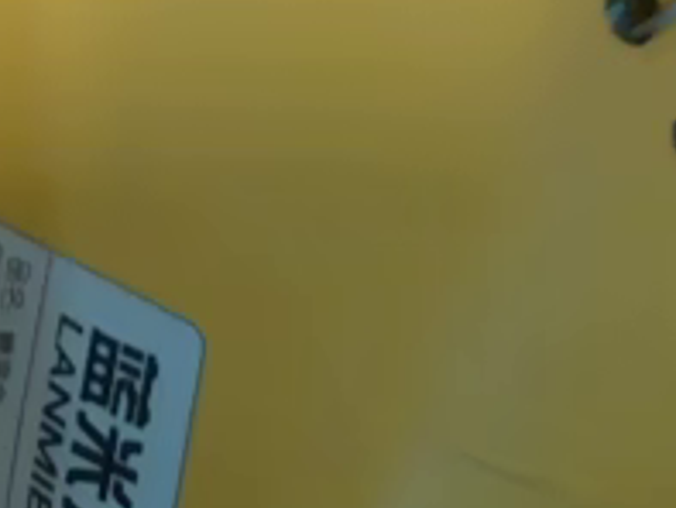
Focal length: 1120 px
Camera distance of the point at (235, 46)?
The point at (235, 46) appears at a camera distance of 0.067 meters.

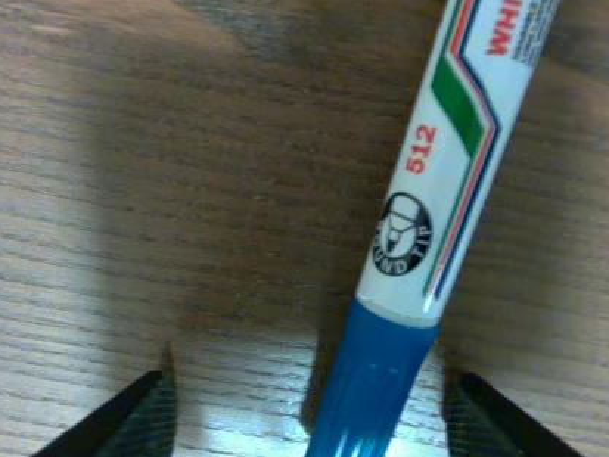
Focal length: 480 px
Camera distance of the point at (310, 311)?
The point at (310, 311) appears at a camera distance of 0.092 meters.

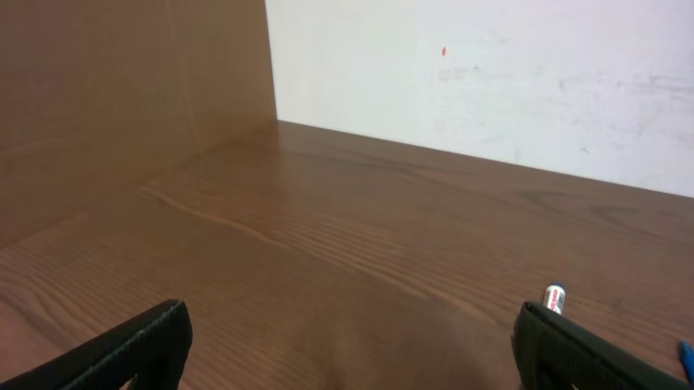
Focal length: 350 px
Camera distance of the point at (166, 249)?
The point at (166, 249) appears at a camera distance of 0.397 meters.

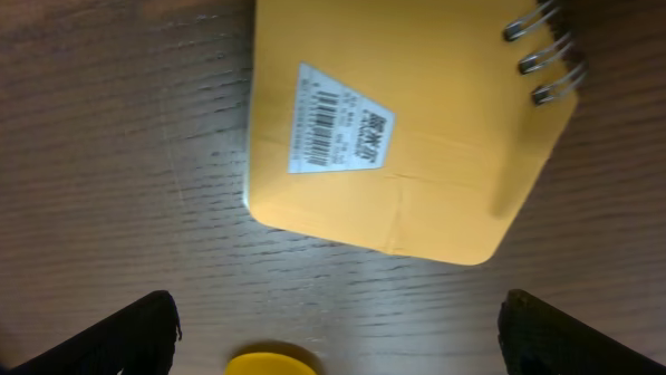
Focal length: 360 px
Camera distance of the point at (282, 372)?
The point at (282, 372) appears at a camera distance of 0.180 meters.

